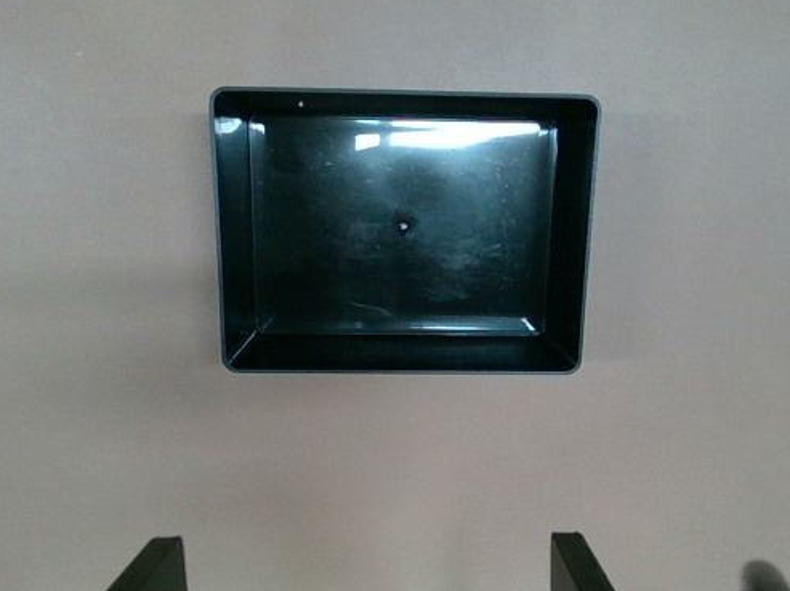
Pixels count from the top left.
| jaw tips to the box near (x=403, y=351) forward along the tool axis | 438 mm |
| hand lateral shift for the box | 9 mm right |
